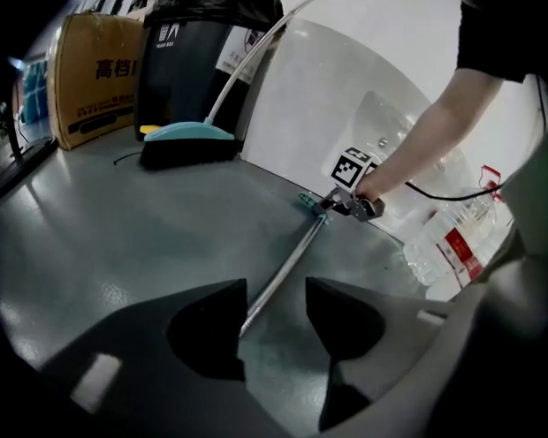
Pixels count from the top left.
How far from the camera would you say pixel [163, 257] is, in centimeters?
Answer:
about 16.1 centimeters
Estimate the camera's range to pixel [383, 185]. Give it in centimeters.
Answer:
about 21.9 centimeters
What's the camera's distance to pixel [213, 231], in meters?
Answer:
about 0.228 meters
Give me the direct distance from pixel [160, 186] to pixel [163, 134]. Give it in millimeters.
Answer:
about 123 millimeters
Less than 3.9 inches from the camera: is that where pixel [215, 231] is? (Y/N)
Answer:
N
